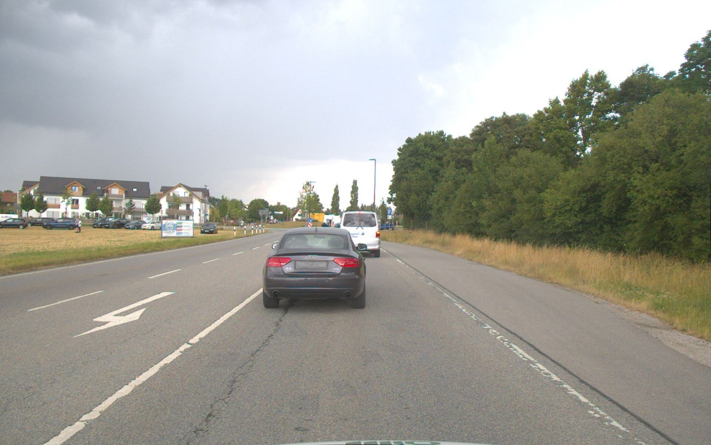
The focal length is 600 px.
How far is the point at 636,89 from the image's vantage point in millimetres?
44677

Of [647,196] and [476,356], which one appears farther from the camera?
[647,196]

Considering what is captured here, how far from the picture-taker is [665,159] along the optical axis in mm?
22051

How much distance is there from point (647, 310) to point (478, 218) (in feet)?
99.3

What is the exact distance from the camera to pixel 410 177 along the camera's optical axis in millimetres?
70607

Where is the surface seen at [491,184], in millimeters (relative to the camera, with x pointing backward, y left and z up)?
(-42245, -9181, 2291)

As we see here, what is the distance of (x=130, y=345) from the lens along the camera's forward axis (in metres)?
7.44

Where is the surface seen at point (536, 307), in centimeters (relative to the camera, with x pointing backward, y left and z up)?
(-1139, -334, -160)

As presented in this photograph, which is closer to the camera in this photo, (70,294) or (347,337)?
(347,337)

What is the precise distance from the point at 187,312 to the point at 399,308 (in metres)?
3.69

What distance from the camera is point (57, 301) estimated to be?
1152 centimetres

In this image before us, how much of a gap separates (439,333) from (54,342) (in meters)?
5.04

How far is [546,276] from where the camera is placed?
63.8 feet

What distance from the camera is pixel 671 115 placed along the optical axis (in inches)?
964

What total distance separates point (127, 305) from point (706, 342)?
382 inches

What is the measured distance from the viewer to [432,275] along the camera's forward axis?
17.7 m

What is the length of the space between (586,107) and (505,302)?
125ft

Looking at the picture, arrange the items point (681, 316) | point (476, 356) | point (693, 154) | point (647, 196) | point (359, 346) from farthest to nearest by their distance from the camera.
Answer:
point (647, 196), point (693, 154), point (681, 316), point (359, 346), point (476, 356)

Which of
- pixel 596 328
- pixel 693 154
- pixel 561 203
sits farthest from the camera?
pixel 561 203

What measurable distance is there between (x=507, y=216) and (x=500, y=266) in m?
16.4

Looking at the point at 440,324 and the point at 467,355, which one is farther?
the point at 440,324

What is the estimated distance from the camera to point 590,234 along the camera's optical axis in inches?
1174

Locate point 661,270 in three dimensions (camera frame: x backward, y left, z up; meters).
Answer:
(-18.53, -9.30, -1.53)
